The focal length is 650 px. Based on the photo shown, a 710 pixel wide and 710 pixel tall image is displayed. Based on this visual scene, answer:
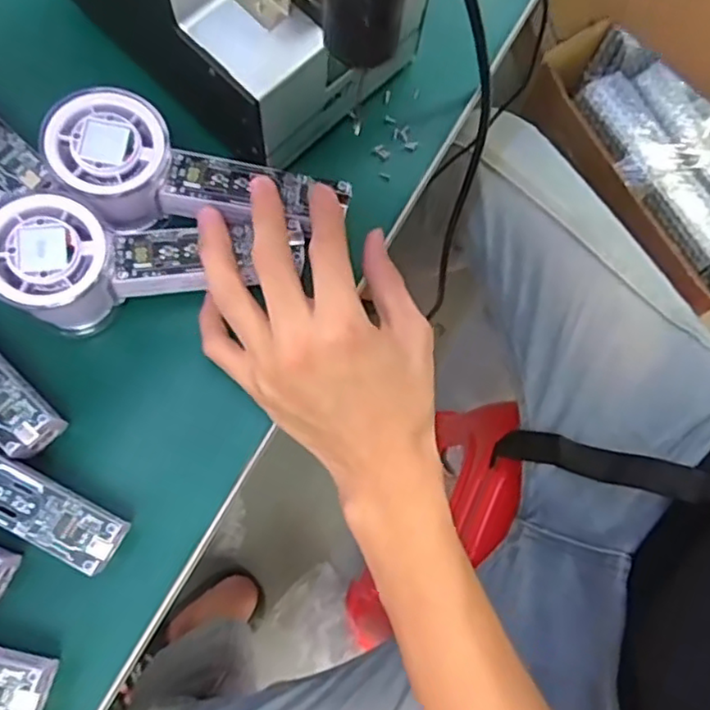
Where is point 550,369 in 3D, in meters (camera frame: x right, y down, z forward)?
(0.163, 0.012, 0.543)

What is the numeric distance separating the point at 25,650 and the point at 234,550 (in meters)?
0.756

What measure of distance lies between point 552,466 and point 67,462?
363mm

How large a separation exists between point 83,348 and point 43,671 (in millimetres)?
155

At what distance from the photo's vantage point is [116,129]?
0.315m

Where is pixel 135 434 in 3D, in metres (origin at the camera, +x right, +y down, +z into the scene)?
(-0.117, 0.043, 0.350)

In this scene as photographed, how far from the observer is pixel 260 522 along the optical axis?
41.72 inches

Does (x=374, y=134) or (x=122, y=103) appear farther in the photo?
(x=374, y=134)

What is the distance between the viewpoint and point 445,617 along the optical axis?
297mm

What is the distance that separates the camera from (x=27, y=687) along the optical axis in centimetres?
27.8

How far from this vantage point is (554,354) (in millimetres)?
545

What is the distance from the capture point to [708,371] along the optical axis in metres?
0.523

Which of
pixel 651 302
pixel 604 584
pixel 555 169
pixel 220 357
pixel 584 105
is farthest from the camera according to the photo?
pixel 584 105

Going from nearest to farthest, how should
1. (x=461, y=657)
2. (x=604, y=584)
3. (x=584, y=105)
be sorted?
(x=461, y=657) < (x=604, y=584) < (x=584, y=105)

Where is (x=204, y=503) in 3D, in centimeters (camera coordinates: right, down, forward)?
(-8.1, 8.0, 35.3)

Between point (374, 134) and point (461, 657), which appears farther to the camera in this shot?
point (374, 134)

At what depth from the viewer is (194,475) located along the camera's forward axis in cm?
35.5

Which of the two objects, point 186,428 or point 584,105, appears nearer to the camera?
point 186,428

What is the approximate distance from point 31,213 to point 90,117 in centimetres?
5.5

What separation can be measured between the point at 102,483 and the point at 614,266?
43.6cm

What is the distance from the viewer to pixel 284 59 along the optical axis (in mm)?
300

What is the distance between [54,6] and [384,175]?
230 mm

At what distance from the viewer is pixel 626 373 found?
527 mm
